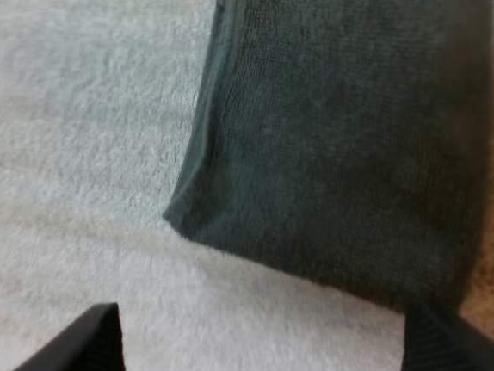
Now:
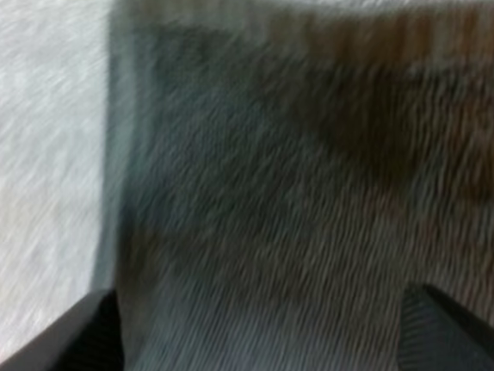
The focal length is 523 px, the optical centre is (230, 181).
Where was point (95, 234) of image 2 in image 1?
[189, 135]
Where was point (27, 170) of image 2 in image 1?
[145, 87]
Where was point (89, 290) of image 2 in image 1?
[180, 175]
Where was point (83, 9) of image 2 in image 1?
out of view
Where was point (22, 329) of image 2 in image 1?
[126, 204]
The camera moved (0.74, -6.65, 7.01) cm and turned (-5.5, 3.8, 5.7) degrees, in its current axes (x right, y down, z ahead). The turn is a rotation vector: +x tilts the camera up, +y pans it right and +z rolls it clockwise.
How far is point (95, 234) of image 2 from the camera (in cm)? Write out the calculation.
In image 1: (189, 135)
Lens distortion: small
With the camera's turn undone = (189, 135) rotated by (5.5, -3.8, -5.7) degrees = (146, 89)
Disparity in y = 89 - 234 = -145 px
Pixels from centre = 89 - 181 = -92 px
Depth = (focal length × move down - pixels from centre × move ahead) / disparity = (523 × (-6.65) - (-92) × 7.01) / (-145) = (-3477.95 - (-644.92)) / (-145) = -2833.03 / (-145) = 19.5 cm
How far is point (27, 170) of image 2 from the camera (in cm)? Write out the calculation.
In image 1: (145, 87)
Lens distortion: small
With the camera's turn undone = (145, 87) rotated by (5.5, -3.8, -5.7) degrees = (95, 44)
Disparity in y = 44 - 170 = -126 px
Pixels from centre = 44 - 181 = -137 px
Depth = (focal length × move down - pixels from centre × move ahead) / disparity = (523 × (-6.65) - (-137) × 7.01) / (-126) = (-3477.95 - (-960.37)) / (-126) = -2517.58 / (-126) = 20.0 cm
